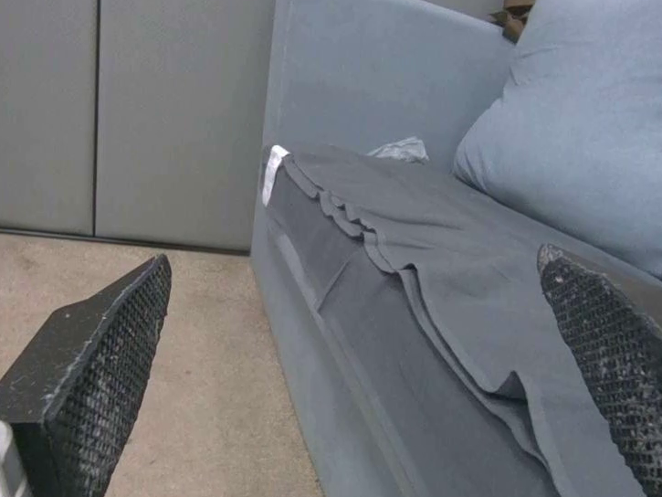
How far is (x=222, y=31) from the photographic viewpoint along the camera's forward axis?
1050 millimetres

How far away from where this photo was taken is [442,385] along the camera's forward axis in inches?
12.68

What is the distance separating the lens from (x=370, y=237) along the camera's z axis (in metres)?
0.452

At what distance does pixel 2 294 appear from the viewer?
816 mm

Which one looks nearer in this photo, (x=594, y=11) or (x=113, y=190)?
(x=594, y=11)

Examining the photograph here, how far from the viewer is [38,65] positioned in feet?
3.147

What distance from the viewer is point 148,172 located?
1.088m

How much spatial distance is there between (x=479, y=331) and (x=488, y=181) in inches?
21.11

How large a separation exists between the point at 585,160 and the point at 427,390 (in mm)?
505

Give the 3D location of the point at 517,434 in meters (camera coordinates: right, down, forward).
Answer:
(0.108, 0.081, 0.260)

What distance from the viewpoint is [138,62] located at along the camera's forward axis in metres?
1.016

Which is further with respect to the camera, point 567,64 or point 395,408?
point 567,64

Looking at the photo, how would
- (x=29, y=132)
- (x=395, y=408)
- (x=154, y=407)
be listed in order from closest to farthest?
(x=395, y=408), (x=154, y=407), (x=29, y=132)

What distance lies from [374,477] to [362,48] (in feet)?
2.433

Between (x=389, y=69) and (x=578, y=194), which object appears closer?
(x=578, y=194)

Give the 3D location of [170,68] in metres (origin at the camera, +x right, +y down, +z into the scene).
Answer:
(-0.380, -0.320, 1.038)

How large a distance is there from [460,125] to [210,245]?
68.6cm

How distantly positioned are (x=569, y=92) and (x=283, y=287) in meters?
0.562

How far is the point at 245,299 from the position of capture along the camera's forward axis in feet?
3.325

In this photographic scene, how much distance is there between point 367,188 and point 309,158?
14.6 centimetres

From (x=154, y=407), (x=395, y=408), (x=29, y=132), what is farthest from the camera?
(x=29, y=132)

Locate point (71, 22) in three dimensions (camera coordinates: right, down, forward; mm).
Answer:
(-570, -373, 956)

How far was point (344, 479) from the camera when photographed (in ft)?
1.781
